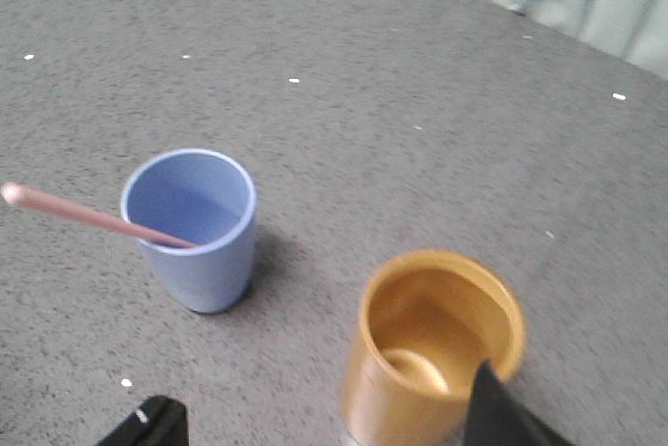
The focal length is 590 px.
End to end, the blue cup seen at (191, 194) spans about 111mm.
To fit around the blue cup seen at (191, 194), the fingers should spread 75mm.
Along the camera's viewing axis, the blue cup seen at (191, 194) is 392mm out.
